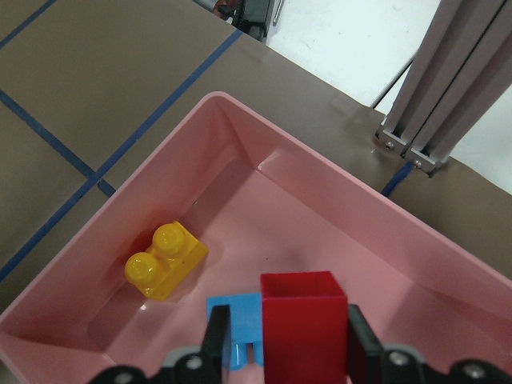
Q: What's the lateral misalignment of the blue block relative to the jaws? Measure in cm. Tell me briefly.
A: Close to 2.3 centimeters left.
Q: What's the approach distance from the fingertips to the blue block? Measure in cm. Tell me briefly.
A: Looks like 13.8 centimeters.
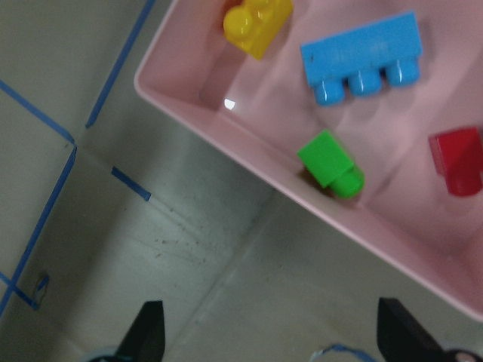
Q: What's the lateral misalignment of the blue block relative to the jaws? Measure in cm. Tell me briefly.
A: Close to 8.3 centimeters right.
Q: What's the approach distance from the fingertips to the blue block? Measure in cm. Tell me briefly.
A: Looks like 15.5 centimeters.
